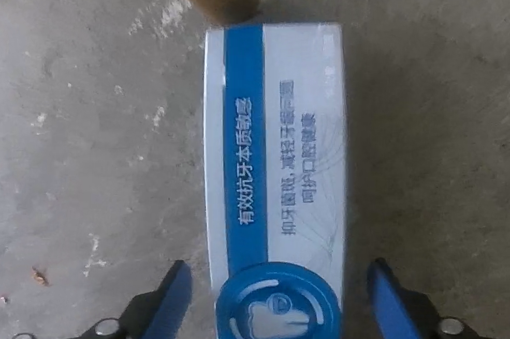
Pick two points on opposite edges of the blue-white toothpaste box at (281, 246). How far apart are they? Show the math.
True size: about 4.1 cm
Endpoints: (208, 246), (344, 246)
Size in pixels = 344 - 208 = 136 px
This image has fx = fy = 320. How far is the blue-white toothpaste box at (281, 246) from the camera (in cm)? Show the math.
Distance = focal length * true size / size in pixels = 320 * 4.1 / 136 = 9.6 cm
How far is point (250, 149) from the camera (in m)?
0.092
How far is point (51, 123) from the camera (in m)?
0.127
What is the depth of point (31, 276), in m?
0.136
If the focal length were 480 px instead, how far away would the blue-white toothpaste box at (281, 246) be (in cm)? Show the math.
Distance = focal length * true size / size in pixels = 480 * 4.1 / 136 = 14.5 cm
